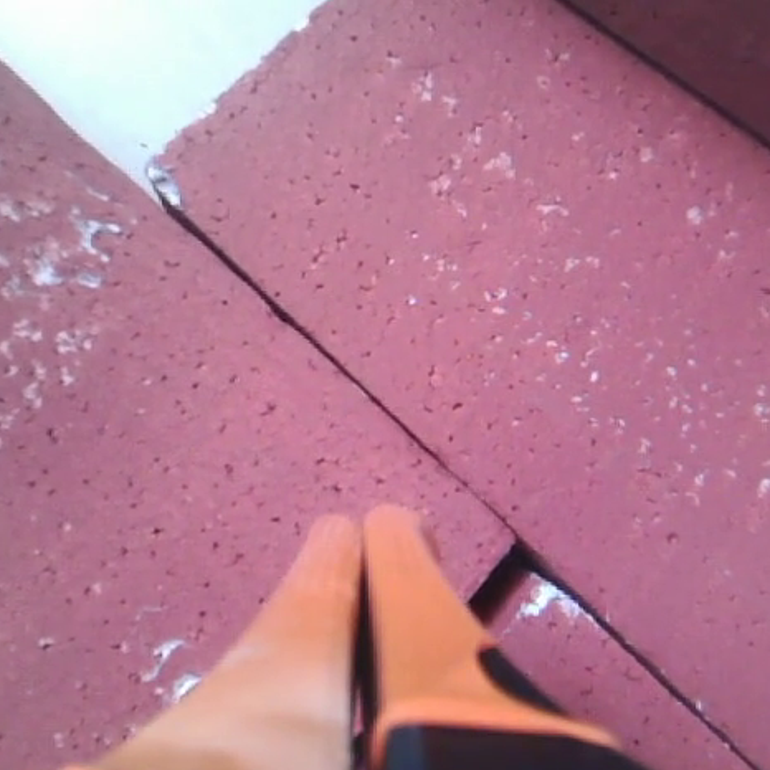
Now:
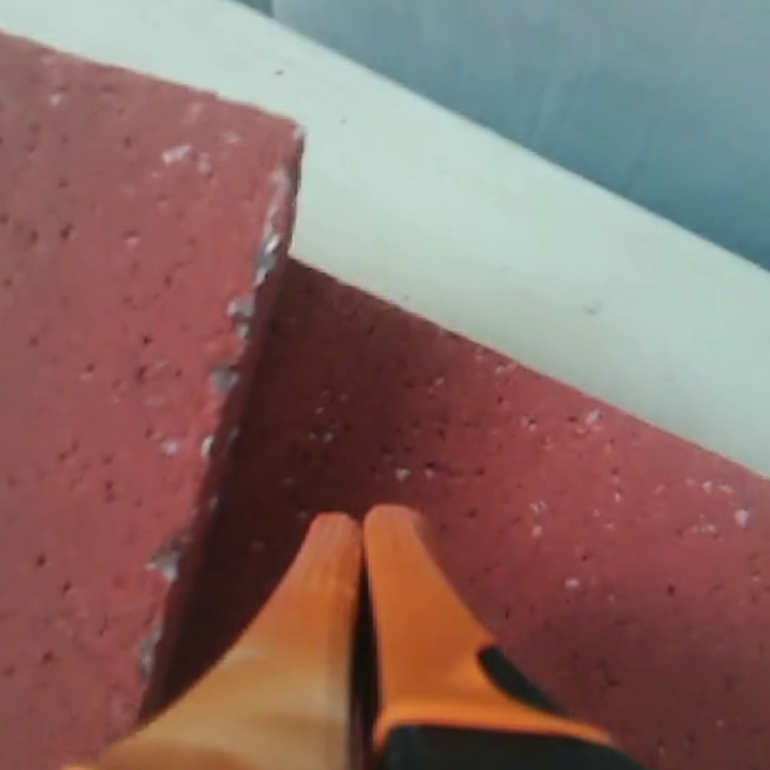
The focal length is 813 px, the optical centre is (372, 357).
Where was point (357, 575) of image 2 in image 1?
on the gripper
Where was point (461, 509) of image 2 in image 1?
out of view
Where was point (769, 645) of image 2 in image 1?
out of view
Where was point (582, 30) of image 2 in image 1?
out of view
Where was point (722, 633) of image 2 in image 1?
out of view
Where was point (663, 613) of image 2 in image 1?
out of view
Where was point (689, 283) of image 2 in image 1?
out of view
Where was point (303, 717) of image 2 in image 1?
on the gripper
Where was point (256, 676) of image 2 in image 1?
on the gripper
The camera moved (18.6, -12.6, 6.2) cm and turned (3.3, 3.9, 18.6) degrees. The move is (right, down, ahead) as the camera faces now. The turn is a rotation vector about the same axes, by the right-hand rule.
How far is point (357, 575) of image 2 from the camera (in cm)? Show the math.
In image 1: it moves with the camera, so can't triangulate
Depth ≈ 9.6 cm
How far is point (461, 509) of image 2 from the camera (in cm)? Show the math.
In image 1: out of view, so can't triangulate
Depth ≈ 16.6 cm
